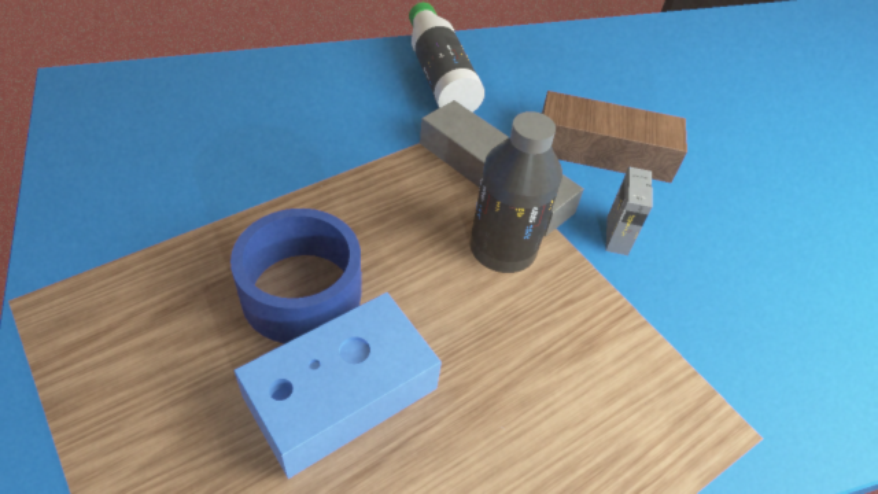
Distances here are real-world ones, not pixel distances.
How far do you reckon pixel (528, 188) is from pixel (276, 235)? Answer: 19.6 centimeters.
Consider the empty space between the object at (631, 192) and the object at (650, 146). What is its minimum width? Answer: 6.2 centimeters.
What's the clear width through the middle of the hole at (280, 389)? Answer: 1.5 centimeters.
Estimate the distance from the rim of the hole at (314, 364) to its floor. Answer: 0.4 centimeters.
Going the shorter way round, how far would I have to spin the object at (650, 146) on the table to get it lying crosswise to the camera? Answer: 12 deg.
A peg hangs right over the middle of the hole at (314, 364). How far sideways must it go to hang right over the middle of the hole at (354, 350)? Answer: 2.8 centimeters.
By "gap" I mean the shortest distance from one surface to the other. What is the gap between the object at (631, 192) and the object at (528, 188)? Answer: 6.0 centimeters.
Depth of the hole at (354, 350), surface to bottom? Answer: 0.5 centimeters.
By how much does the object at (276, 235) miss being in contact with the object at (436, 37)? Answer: 19.9 centimeters.
